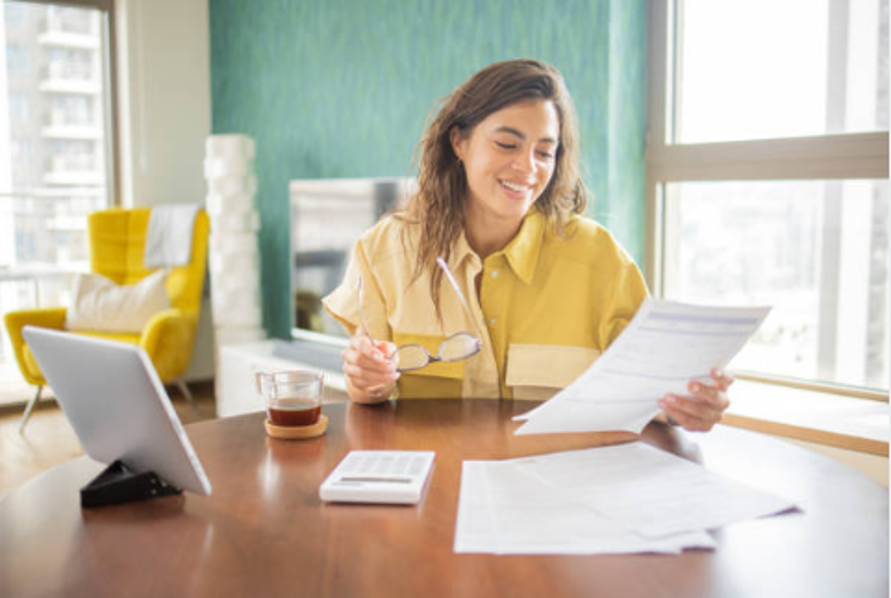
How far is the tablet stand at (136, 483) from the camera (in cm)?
94.6
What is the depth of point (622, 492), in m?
0.916
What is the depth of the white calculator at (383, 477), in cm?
97.5
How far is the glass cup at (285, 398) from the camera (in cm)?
121.8
